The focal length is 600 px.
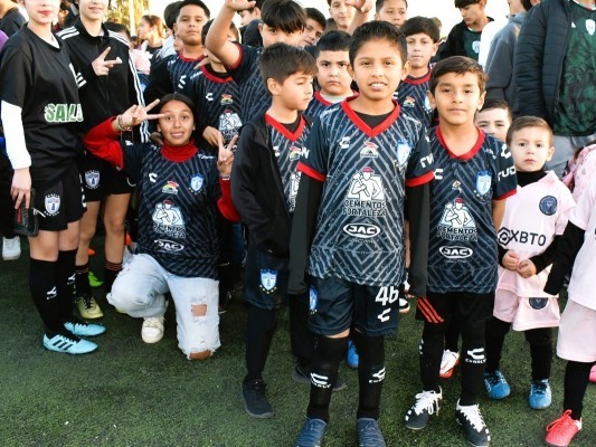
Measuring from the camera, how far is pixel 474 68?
2.44 meters

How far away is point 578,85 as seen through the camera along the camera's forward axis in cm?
362

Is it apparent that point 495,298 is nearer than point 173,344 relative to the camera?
Yes

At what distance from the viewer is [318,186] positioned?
93.1 inches

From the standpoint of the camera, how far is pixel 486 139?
8.23ft

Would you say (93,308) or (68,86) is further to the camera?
(93,308)

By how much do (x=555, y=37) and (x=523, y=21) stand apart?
28 cm

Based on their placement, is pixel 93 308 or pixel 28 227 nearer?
pixel 28 227

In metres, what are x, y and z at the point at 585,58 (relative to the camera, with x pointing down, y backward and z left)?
(-1.03, -3.61, -1.79)

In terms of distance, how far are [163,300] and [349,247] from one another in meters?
1.70

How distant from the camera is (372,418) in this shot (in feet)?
8.49

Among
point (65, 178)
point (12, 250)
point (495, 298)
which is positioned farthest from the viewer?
point (12, 250)

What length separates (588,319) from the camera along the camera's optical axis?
248cm

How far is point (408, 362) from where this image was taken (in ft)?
10.8

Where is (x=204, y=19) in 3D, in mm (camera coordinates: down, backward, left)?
(-1358, -4068, 620)

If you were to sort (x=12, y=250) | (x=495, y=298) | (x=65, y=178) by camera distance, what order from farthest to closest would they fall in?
1. (x=12, y=250)
2. (x=65, y=178)
3. (x=495, y=298)

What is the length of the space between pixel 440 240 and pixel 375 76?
2.48ft

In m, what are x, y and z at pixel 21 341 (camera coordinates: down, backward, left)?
(0.68, -3.61, 1.58)

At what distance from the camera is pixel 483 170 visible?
2458 mm

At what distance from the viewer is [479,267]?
2.51 m

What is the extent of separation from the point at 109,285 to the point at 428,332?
231 centimetres

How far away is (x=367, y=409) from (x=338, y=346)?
1.12ft

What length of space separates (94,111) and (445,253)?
7.28 ft
